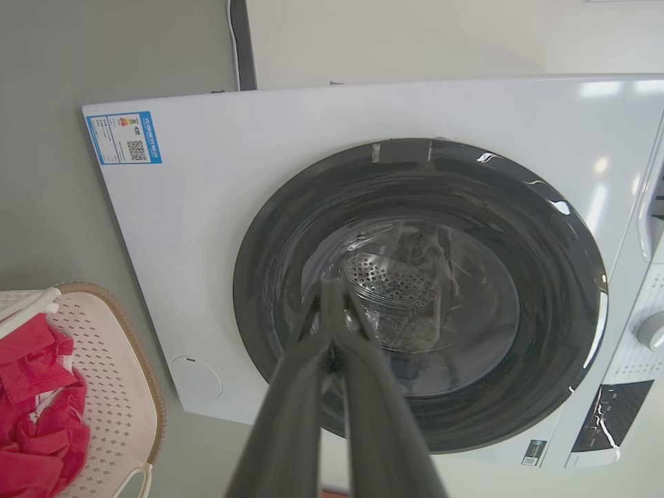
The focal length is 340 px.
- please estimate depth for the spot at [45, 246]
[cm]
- Looks like 42.2 cm.
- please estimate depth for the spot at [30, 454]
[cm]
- Looks like 34.6 cm.
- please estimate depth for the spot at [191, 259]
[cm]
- Looks like 50.7 cm.
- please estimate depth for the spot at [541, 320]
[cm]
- Looks like 42.5 cm.
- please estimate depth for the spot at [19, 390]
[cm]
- Looks like 34.3 cm.
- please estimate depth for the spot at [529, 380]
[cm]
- Looks like 45.9 cm.
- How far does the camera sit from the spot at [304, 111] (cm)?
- Around 39.2 cm.
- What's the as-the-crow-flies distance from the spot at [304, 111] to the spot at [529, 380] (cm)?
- It's about 46.3 cm.
